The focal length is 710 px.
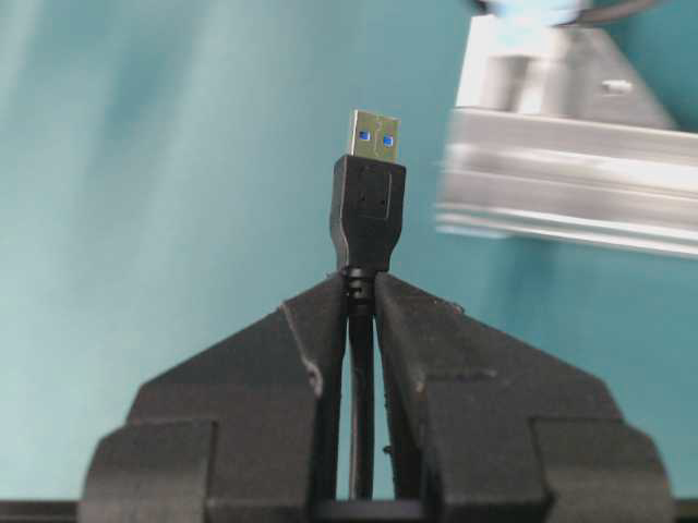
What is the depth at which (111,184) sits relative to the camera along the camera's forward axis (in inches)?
10.04

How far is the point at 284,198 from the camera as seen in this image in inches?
9.62

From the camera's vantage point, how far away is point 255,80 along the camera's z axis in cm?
25.3

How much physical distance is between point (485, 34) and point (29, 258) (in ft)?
0.57

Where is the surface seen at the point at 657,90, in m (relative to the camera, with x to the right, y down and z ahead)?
(0.102, -0.059, 0.232)

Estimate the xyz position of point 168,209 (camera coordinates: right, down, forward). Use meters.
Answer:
(-0.062, -0.022, 0.250)

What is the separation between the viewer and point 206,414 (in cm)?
7.6

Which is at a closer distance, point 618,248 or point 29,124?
point 618,248

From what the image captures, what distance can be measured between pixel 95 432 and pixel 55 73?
0.439 ft

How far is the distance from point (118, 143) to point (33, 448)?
0.364 feet

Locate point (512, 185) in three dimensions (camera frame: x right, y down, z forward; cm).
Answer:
(4.8, -2.5, 20.4)

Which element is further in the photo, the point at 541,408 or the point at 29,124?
the point at 29,124

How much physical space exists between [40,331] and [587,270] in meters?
0.19

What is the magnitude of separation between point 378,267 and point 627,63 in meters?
0.13

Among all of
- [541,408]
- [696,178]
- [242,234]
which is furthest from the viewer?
[242,234]

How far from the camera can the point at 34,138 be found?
0.863ft

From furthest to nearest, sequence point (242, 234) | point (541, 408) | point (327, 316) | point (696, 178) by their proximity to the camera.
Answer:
point (242, 234)
point (696, 178)
point (327, 316)
point (541, 408)

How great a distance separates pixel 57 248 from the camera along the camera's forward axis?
0.833 feet

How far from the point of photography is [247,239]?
0.24 metres

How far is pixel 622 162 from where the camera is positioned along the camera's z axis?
201 mm

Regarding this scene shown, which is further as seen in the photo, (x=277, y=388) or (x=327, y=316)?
(x=327, y=316)

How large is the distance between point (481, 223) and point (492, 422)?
0.15 metres

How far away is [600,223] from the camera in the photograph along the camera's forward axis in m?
0.20
